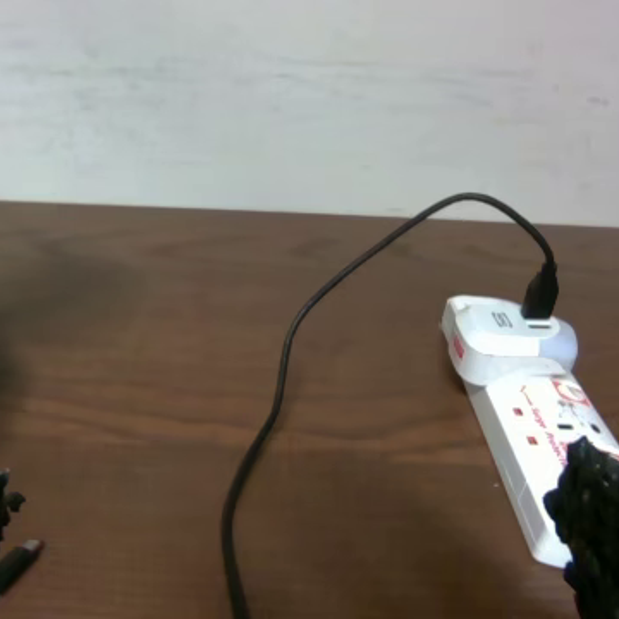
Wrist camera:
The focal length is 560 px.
- How far must I push the gripper forward so the fingertips line up with the white adapter at pixel x=513, y=353? Use a full sentence.
- Ignoring sideways offset, the white adapter at pixel x=513, y=353 is ahead of the fingertips along the approach axis by 8.8 inches.
- Does the white adapter at pixel x=513, y=353 appear on the right-hand side relative to the gripper? Return a boolean.
- true
